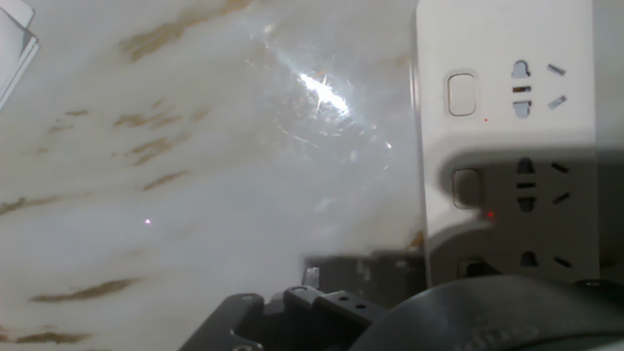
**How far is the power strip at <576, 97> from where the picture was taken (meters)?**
0.197

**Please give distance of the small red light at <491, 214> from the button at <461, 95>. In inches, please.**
2.3

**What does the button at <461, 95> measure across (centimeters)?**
1.2

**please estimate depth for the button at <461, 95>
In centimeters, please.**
20.3

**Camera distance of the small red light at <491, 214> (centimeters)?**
20.6

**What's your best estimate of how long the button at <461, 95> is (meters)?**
0.019

